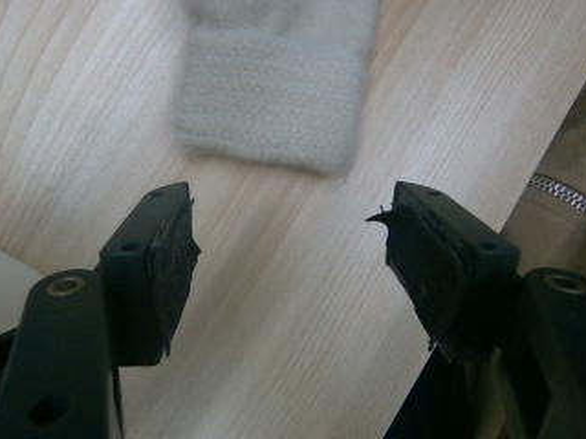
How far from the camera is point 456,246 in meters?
0.083

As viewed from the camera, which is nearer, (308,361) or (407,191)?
(407,191)

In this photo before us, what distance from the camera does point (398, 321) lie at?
0.592ft

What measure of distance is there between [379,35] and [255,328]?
5.61 inches

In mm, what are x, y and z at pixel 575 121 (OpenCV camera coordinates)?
(145, -50, 213)

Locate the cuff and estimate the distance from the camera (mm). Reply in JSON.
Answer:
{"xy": [273, 101], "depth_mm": 161}

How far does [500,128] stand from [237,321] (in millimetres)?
149

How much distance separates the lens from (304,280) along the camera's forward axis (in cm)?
17.6

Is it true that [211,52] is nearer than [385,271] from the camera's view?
Yes

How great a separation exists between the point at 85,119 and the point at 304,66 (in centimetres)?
9.8

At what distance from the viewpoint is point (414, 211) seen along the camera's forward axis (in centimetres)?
10.1

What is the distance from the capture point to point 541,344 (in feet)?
0.214

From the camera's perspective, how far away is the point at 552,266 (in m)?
0.203

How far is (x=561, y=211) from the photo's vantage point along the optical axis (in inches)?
7.99

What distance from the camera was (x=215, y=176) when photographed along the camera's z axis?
174 mm

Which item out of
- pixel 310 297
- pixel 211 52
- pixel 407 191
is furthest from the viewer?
pixel 310 297

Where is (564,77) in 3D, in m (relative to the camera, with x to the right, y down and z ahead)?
(0.127, -0.067, 0.194)

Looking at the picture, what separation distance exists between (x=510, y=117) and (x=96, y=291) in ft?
0.628
